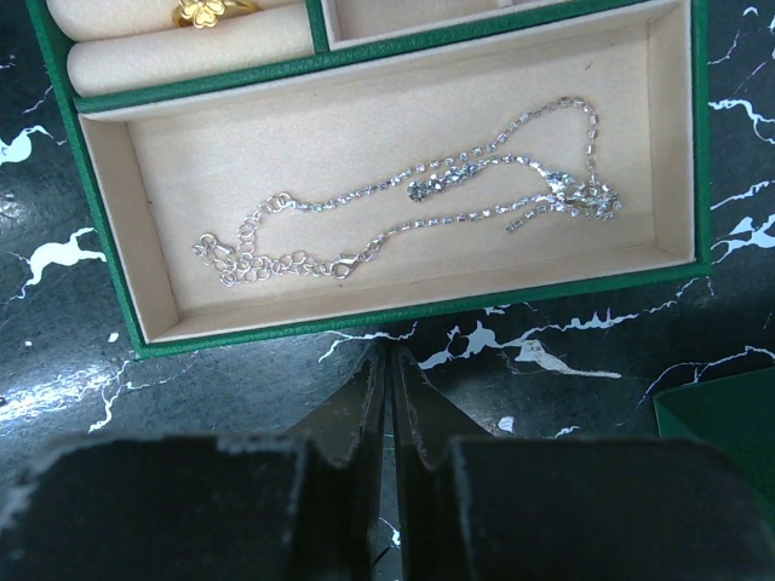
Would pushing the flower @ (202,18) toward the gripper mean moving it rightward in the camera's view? yes
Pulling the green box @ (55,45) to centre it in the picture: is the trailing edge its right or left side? left
